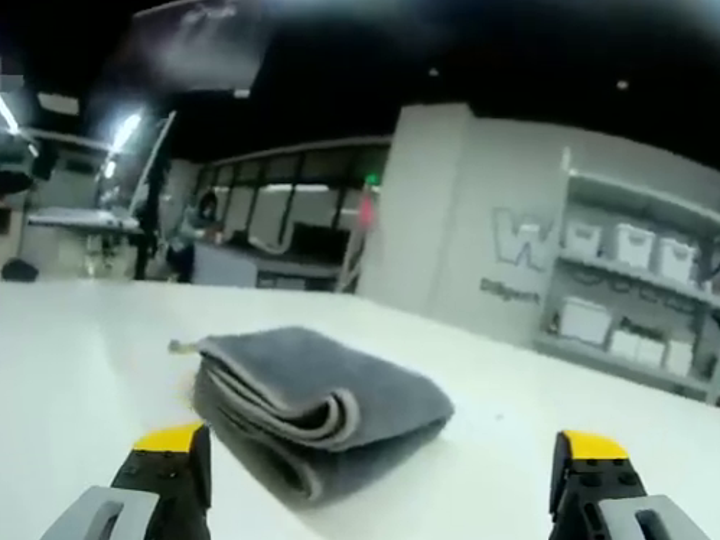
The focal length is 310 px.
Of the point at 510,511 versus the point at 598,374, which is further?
the point at 598,374

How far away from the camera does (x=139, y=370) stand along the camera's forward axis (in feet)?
0.825

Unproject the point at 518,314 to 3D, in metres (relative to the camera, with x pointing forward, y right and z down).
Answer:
(2.301, 1.328, 0.354)

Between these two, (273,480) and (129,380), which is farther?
(129,380)

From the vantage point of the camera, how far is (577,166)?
216.4 cm

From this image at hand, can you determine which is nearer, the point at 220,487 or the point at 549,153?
the point at 220,487

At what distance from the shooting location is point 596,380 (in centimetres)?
57.8

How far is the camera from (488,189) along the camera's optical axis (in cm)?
256.6

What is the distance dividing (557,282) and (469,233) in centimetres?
89.8

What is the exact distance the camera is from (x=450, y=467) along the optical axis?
22.2 centimetres

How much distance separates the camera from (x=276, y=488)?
0.162 m

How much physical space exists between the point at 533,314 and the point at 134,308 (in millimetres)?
2583

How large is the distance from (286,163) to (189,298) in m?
4.393

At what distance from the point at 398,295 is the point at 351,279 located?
0.497 m

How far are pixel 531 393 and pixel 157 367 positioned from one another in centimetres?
56.3

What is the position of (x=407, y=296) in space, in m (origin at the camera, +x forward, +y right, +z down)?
(2.853, 0.449, 0.250)

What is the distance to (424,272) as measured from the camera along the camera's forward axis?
9.146 ft

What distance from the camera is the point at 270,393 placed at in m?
0.200

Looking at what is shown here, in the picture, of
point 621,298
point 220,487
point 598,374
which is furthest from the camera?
point 621,298

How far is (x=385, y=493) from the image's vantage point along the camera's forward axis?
0.587 feet

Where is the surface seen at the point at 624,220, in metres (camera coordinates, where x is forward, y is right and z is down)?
(1.857, 2.228, -0.476)

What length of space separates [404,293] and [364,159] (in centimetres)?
197.1

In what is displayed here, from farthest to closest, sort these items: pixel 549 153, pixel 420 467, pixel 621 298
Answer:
pixel 549 153
pixel 621 298
pixel 420 467
